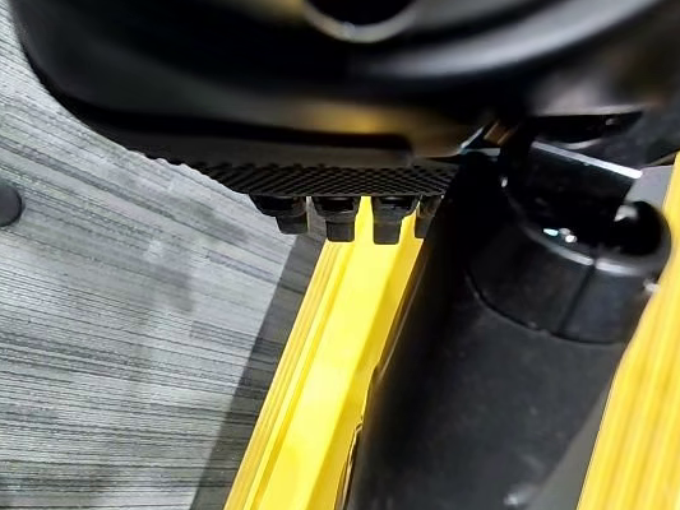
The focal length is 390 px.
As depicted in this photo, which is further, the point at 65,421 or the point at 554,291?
the point at 65,421

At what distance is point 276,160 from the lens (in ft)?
0.234

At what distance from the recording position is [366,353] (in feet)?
1.802

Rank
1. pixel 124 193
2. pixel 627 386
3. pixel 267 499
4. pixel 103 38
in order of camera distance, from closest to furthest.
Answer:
pixel 103 38 → pixel 627 386 → pixel 267 499 → pixel 124 193

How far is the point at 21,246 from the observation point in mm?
507

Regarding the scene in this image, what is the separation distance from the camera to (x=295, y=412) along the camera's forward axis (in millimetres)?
493

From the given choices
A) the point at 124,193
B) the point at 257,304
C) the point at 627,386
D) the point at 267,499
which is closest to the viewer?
the point at 627,386

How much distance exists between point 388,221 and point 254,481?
451mm

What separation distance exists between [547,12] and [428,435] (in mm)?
73

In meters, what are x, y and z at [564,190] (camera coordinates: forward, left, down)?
(0.060, -0.037, -0.010)

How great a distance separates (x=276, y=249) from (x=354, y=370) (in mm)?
266

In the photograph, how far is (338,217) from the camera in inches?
7.73

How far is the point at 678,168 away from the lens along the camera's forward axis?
259 mm

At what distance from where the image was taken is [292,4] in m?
0.045

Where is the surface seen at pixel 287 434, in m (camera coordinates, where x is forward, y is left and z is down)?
(0.490, 0.066, 0.228)

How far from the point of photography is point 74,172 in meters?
0.528

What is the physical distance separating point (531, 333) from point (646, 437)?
0.238 metres

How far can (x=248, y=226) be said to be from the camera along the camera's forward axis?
0.659 m

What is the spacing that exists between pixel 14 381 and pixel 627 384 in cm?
65.9

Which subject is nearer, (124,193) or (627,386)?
(627,386)

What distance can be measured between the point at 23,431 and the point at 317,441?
37.3 cm

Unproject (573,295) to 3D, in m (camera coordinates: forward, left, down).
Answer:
(0.058, -0.037, 0.006)

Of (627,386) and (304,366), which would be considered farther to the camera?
(304,366)
